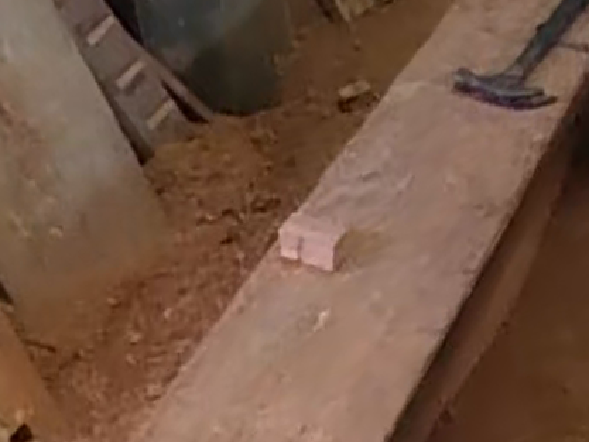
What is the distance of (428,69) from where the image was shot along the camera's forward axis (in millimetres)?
1283

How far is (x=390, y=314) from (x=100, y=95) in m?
0.699

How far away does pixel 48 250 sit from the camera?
1.478m

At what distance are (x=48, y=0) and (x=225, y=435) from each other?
81.5cm

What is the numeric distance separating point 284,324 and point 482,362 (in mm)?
814

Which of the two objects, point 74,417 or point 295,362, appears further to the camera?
point 74,417

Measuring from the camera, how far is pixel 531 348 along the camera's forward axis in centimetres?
185.4

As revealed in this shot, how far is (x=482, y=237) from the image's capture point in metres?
1.101

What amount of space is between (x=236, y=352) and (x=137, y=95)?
2.322 feet

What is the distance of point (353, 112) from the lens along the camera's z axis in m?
2.069

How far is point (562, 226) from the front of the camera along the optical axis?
198.9cm

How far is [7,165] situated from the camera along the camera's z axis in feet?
4.711

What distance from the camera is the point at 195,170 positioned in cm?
166.5

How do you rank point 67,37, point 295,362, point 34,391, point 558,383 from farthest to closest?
point 558,383 → point 67,37 → point 34,391 → point 295,362

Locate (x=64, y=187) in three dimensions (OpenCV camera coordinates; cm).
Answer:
(-30.9, -4.6, 149.1)

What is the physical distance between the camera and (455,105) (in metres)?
1.243

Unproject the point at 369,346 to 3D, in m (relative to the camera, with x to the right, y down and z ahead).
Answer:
(0.068, 0.115, 1.011)

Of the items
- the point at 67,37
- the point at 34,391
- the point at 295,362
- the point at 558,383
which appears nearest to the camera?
the point at 295,362

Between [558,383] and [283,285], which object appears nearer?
[283,285]

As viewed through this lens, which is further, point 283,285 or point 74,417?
point 74,417

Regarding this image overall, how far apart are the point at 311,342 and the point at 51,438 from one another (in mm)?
512

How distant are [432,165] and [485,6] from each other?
0.296m

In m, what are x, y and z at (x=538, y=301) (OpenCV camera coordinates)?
(0.421, 0.139, 1.908)
